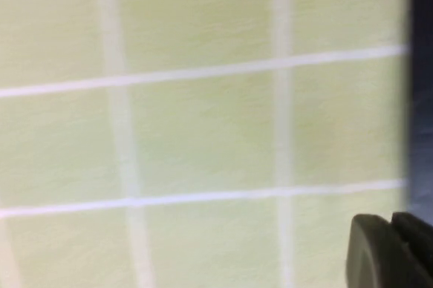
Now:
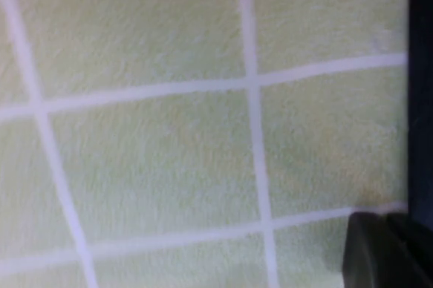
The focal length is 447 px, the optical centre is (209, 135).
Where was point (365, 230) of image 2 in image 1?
on the gripper
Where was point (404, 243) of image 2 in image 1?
on the gripper
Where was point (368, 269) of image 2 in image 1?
on the gripper
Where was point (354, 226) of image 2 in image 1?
on the gripper
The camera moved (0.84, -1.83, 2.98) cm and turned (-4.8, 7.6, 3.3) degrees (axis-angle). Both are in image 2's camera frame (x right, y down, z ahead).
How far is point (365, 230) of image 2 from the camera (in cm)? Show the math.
In image 1: it moves with the camera, so can't triangulate
Estimated depth: about 10.2 cm
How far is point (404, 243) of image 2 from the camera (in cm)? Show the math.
In image 1: it moves with the camera, so can't triangulate
Estimated depth: about 9.5 cm
